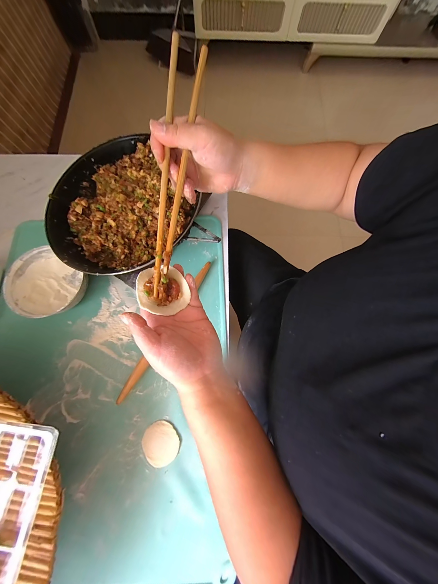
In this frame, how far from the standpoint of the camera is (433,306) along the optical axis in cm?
14.4

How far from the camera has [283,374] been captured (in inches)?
8.72

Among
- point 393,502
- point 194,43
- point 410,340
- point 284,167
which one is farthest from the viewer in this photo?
point 194,43

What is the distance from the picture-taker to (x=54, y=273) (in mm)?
427

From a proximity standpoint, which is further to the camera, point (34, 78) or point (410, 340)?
point (34, 78)

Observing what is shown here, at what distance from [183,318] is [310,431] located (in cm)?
16.7

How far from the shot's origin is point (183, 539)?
0.33 m

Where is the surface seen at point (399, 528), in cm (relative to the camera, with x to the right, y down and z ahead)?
(10.9, 14.2, 11.6)

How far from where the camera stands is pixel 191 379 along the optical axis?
193 mm

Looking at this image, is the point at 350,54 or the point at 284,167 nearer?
the point at 284,167

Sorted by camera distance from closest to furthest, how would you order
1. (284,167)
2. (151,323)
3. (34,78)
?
(151,323), (284,167), (34,78)

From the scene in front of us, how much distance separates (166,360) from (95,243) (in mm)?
317

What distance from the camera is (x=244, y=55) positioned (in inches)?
56.48

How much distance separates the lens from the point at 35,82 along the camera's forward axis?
1158mm

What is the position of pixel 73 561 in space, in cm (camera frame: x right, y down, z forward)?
(-24.7, 45.7, 32.7)

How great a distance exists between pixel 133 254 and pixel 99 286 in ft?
0.41

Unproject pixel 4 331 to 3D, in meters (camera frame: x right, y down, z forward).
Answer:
(-0.456, 0.084, 0.412)

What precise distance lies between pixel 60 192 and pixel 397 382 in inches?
23.70

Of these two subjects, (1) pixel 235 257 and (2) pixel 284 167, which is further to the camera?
(1) pixel 235 257

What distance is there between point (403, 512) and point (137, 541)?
44.7cm

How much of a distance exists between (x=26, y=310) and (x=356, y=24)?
226.9cm

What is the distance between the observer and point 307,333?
0.21 m

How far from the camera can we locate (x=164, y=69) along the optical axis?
147.3 centimetres
